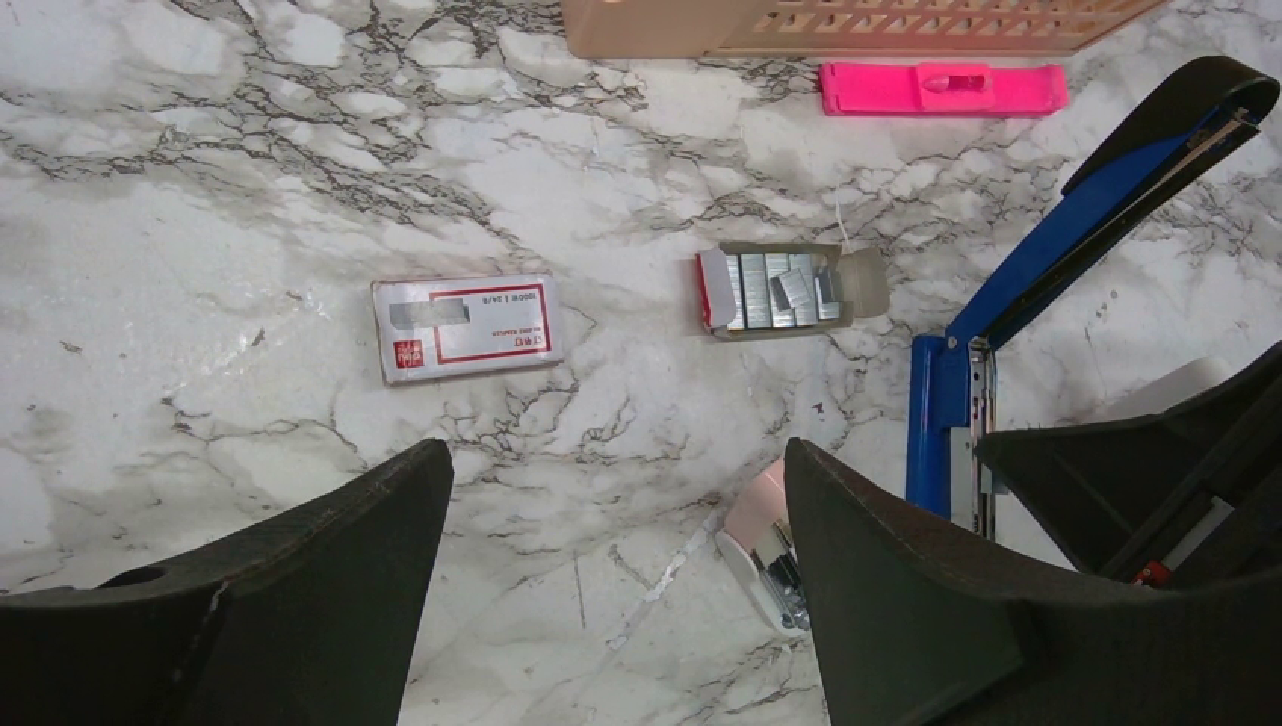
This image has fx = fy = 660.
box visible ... YES.
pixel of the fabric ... Fabric not found.
